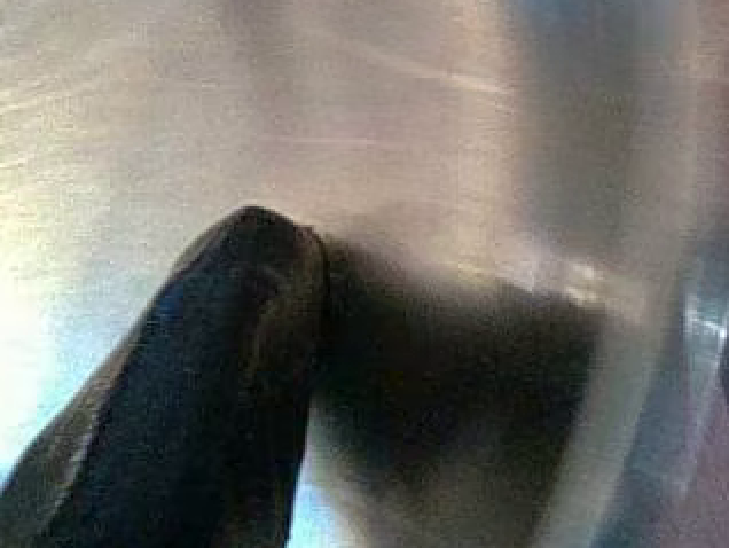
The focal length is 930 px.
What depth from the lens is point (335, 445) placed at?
97 mm

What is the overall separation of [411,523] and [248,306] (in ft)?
0.11

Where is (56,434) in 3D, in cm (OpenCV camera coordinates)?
(-2.2, 1.1, 6.8)

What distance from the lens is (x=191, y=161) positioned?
0.371 ft

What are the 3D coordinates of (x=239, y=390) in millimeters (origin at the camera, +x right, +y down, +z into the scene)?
(-9, 8, 70)

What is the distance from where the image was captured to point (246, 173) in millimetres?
110

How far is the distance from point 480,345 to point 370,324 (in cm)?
1.3

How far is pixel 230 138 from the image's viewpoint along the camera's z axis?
0.366 feet

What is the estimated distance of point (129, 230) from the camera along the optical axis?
114 mm

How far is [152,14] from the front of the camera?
4.73 inches

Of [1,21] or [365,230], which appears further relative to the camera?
[1,21]

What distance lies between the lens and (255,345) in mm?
74

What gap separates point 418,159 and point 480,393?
0.03 m

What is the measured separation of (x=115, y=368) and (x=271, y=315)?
0.043 ft

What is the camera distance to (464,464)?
0.10 m

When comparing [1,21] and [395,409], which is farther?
[1,21]

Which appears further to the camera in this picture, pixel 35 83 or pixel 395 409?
pixel 35 83

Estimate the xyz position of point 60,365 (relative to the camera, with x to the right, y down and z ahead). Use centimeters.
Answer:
(-3.6, 1.1, 11.5)

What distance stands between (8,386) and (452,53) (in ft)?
0.22

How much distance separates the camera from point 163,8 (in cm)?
12.0
